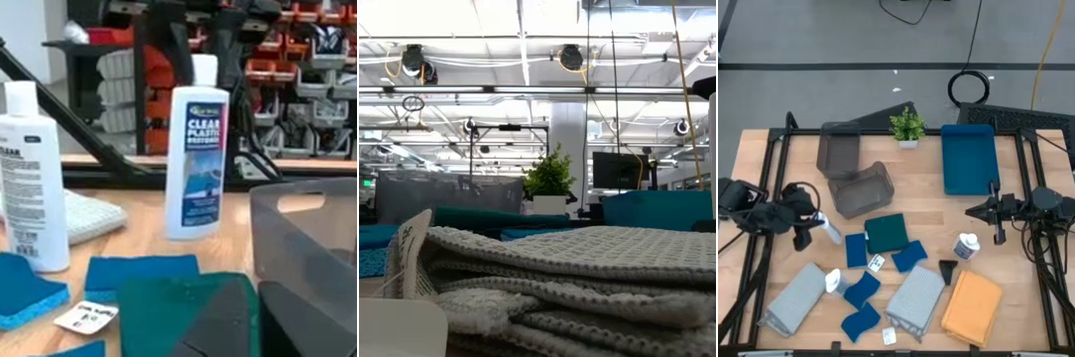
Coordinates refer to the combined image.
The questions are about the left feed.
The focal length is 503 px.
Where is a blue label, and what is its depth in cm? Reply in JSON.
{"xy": [196, 159], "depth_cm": 49.4}
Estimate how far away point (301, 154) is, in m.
2.27
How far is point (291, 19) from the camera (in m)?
2.05
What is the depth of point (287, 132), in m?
2.32
